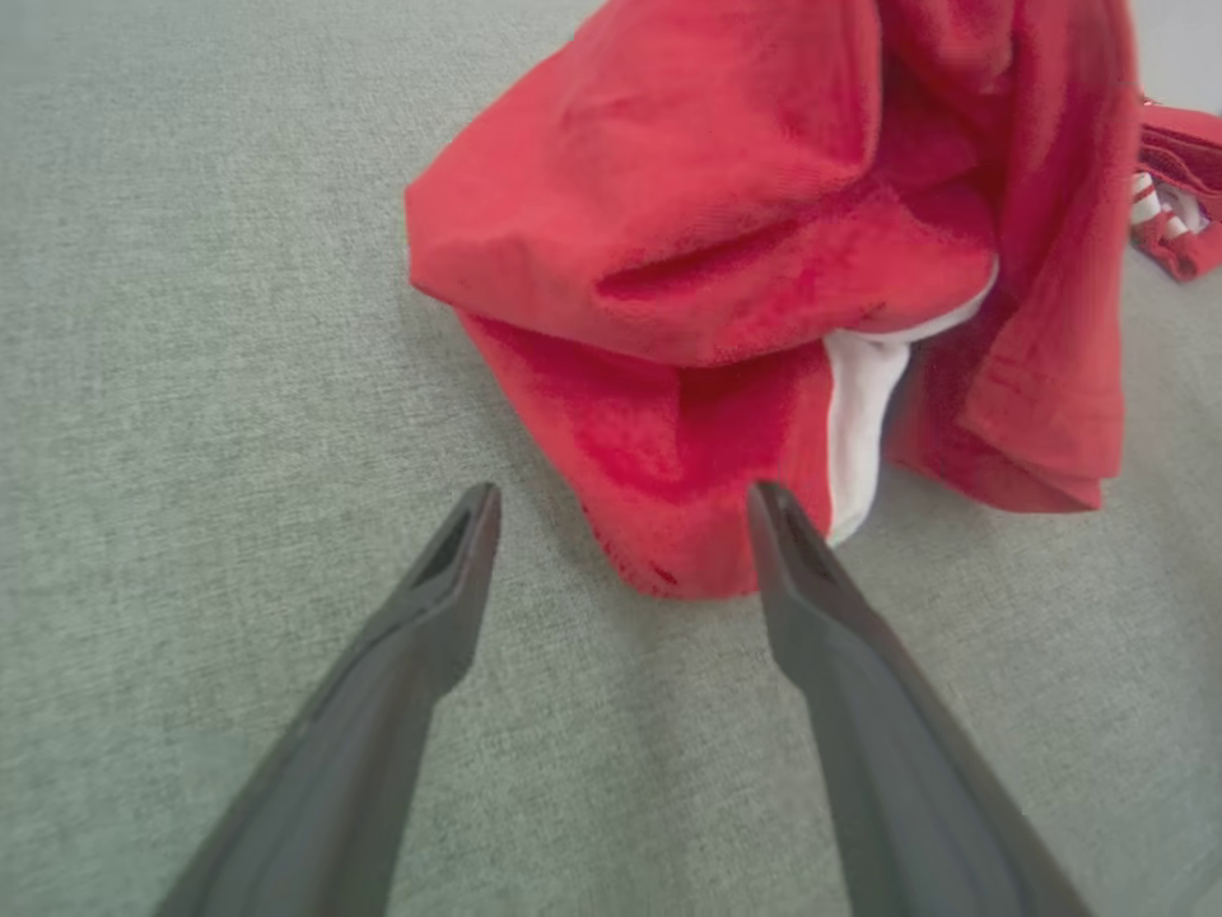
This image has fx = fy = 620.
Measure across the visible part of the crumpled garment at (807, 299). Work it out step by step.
Actual span: about 13.1 cm
Opposite edges: (437, 299), (1118, 299)
Span in the image = 1118 - 437 = 681 px
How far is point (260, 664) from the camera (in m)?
0.117
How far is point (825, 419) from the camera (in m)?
0.131
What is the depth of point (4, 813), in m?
0.097
